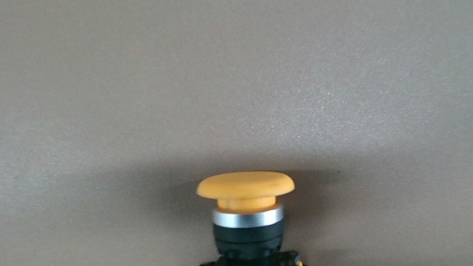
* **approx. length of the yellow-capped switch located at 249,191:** 3.6 cm
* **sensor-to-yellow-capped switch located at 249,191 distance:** 12.6 cm
